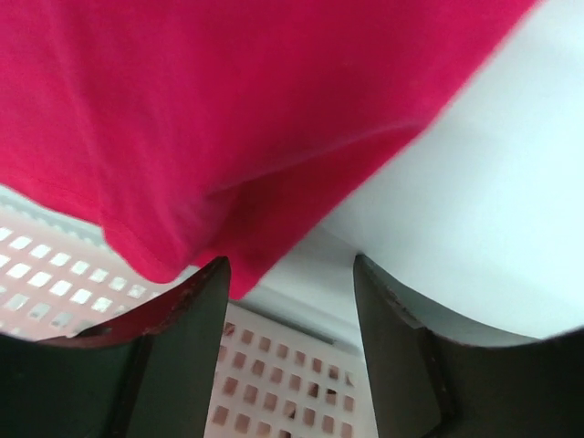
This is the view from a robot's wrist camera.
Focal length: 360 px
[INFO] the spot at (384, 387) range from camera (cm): 10.0
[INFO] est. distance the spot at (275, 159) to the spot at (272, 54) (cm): 3.2
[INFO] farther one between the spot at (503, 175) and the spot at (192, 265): spot at (192, 265)
